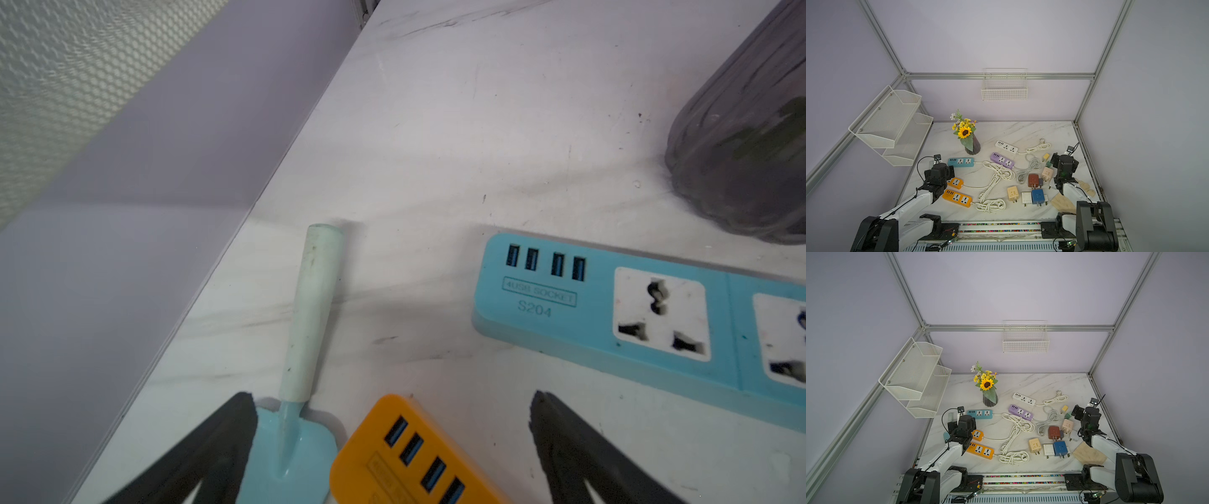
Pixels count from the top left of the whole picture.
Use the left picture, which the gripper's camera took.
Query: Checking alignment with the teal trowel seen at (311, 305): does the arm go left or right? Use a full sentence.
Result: In the photo, the teal trowel seen at (311, 305) is found to the left of the gripper.
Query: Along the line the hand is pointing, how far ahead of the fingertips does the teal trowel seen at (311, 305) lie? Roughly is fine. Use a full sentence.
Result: Depth-wise, along the approach, the teal trowel seen at (311, 305) lies in front of the fingers by 0.08 metres.
